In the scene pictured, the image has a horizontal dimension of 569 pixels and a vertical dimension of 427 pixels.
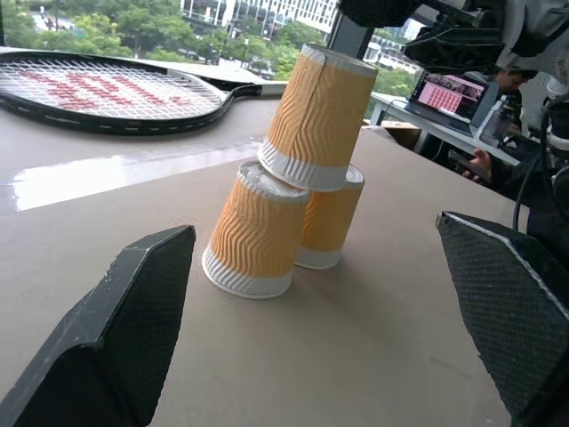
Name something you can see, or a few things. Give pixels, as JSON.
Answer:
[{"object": "laptop screen", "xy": [452, 95]}]

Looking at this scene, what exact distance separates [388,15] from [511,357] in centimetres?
27.6

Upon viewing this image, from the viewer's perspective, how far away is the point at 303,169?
0.779 ft

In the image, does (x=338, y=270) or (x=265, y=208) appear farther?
(x=338, y=270)

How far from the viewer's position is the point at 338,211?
0.958ft

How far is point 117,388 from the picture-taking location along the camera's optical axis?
0.198 ft

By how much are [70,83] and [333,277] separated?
1.426 ft

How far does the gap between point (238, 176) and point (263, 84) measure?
0.556m

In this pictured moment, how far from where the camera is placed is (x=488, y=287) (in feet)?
0.244

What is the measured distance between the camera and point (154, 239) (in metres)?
0.083

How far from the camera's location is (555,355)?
5.8 centimetres

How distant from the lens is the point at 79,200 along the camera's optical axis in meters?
0.285

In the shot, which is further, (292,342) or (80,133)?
(80,133)

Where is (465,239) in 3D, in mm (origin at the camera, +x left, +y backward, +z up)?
(-45, -87, -6)

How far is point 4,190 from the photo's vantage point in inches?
10.44

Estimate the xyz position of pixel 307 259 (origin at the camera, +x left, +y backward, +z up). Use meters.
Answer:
(-0.019, -0.307, -0.038)

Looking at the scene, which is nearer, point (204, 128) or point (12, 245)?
point (12, 245)

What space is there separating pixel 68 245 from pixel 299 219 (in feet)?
0.528
